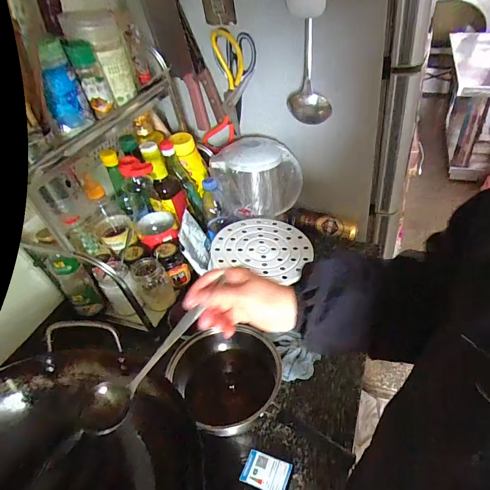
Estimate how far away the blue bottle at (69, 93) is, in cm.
54.3
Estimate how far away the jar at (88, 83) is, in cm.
58.3
